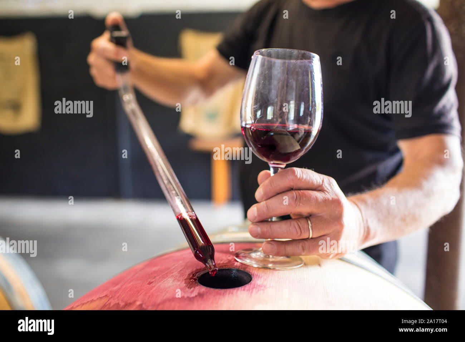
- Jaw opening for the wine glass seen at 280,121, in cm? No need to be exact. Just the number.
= 9
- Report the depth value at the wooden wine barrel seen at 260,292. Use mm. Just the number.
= 548
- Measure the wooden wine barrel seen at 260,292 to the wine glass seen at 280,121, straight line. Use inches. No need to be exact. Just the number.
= 7
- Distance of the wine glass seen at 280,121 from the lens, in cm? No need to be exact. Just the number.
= 60
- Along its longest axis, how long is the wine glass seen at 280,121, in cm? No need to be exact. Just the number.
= 24
